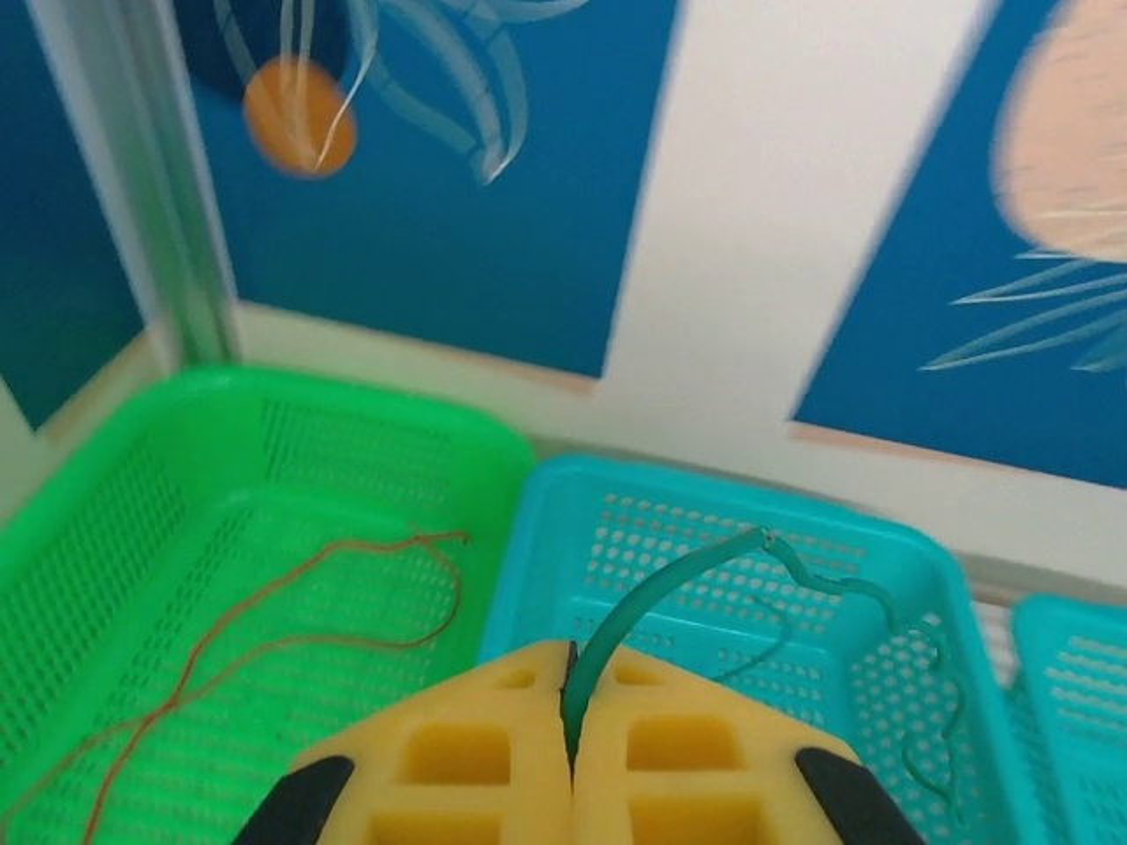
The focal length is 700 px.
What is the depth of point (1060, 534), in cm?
47.2
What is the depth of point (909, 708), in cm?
39.1
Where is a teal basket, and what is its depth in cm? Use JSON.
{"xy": [601, 523], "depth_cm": 43.9}
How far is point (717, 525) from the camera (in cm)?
43.0
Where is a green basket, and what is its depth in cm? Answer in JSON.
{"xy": [224, 474], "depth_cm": 47.8}
